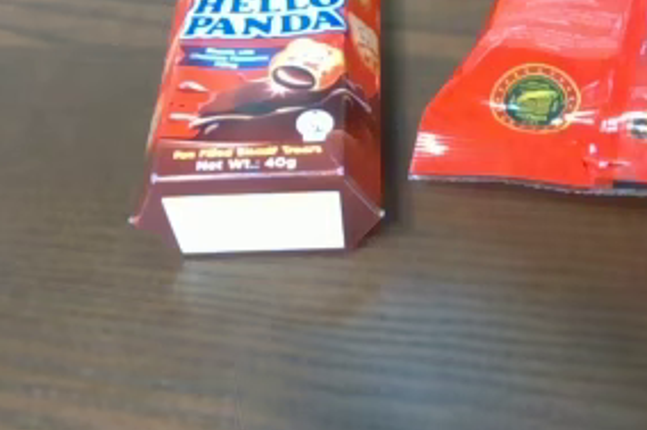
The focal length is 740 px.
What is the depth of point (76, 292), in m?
0.247
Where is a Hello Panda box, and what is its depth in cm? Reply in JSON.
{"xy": [265, 185], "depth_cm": 21.3}
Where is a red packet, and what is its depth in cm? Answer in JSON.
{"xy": [609, 96], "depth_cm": 23.0}
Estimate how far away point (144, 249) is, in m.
0.254
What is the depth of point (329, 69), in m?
0.229
